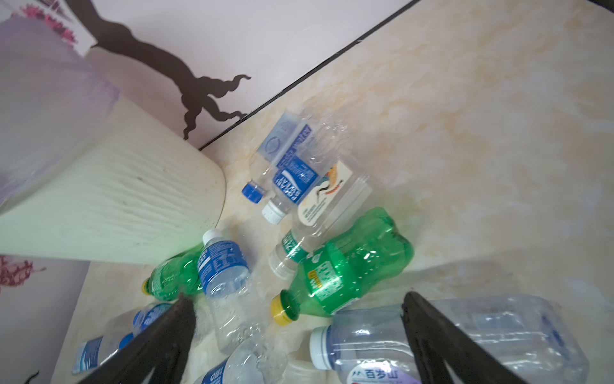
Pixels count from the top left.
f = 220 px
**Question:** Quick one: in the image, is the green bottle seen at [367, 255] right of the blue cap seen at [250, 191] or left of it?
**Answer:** right

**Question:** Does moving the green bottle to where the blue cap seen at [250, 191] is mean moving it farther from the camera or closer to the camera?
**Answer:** farther

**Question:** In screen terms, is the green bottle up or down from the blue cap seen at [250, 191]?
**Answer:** down

